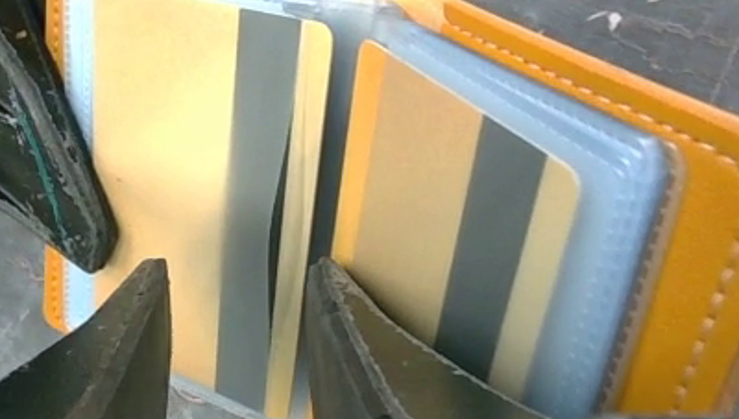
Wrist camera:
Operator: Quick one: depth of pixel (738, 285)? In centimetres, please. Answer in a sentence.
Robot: The z-distance from the camera to pixel (738, 285) is 11.1 centimetres.
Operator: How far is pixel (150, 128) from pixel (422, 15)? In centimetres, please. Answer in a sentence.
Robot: The distance separating pixel (150, 128) and pixel (422, 15) is roughly 6.0 centimetres.
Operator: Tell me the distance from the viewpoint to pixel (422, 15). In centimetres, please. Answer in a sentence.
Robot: The estimated depth of pixel (422, 15) from the camera is 13.3 centimetres.
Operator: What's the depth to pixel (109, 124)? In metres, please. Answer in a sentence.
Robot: Along the camera's viewing axis, pixel (109, 124) is 0.162 metres out.
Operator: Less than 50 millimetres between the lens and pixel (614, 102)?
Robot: no
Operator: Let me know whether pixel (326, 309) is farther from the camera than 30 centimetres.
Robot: no
